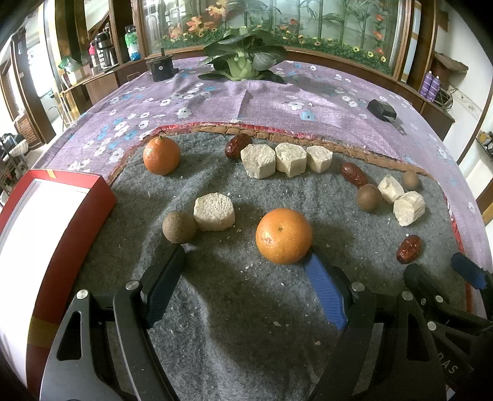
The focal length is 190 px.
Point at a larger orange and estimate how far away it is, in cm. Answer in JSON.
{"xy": [283, 236], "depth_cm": 10.0}
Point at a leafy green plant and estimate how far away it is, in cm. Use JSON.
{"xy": [243, 55], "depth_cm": 26.9}
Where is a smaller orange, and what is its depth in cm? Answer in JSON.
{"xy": [161, 150], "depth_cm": 14.2}
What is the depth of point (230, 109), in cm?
24.4
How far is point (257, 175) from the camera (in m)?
0.15
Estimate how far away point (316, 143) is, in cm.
18.2
